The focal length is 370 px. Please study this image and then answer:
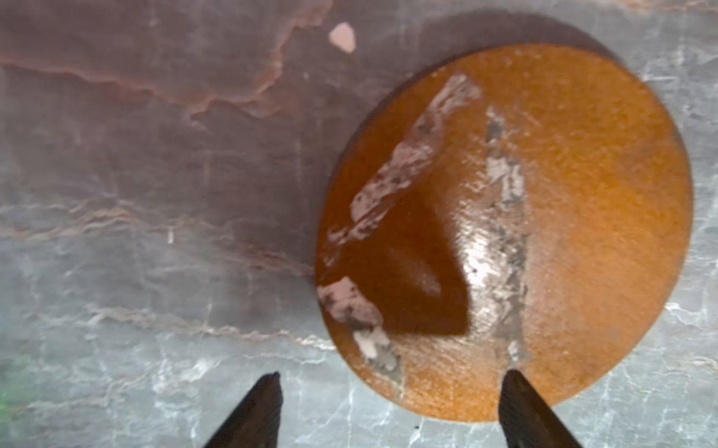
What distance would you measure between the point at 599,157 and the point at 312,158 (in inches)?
2.97

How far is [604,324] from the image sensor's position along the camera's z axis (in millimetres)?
111

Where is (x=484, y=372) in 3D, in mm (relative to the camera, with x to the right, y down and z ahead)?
(39, 42, 116)

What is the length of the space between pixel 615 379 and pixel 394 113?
13.0cm

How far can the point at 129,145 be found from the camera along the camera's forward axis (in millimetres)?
96

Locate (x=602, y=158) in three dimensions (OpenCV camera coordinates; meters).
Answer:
(0.064, -0.016, 0.090)

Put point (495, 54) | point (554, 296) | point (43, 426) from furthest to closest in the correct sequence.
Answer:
point (43, 426) → point (554, 296) → point (495, 54)

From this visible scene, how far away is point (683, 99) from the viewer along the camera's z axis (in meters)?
0.096

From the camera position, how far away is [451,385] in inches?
4.62

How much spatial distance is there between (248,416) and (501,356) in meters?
0.073

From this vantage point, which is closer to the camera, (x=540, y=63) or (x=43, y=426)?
(x=540, y=63)

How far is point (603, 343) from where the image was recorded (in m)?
0.114

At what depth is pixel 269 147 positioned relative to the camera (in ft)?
0.321

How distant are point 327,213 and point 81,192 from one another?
63 millimetres

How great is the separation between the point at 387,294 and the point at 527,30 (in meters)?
0.075

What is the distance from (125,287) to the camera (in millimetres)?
112

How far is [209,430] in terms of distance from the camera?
0.441 feet

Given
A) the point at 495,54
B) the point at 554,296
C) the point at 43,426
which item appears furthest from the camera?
the point at 43,426

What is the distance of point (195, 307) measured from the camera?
0.116m

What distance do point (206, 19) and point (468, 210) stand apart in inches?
3.02

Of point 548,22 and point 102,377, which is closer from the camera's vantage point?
point 548,22

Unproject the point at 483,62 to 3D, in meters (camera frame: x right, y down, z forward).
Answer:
(0.029, -0.035, 0.080)

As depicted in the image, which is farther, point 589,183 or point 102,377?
point 102,377
